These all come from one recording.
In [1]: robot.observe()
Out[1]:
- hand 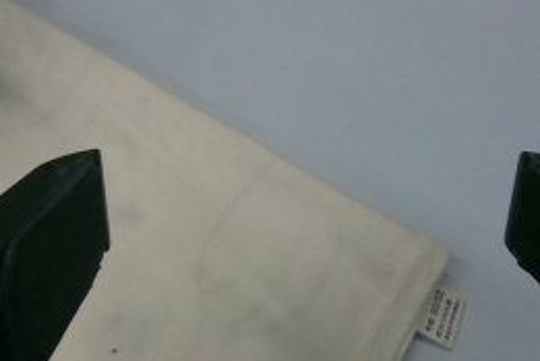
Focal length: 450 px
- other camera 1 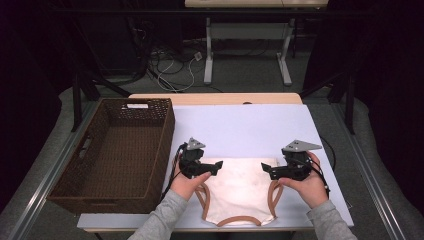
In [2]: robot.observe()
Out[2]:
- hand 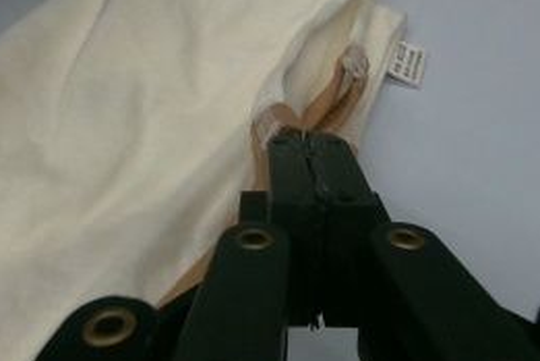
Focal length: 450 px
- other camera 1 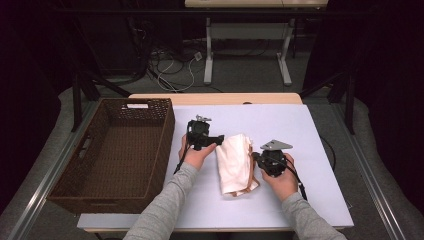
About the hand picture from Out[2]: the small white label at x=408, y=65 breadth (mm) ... 13
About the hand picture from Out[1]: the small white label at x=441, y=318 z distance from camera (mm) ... 162
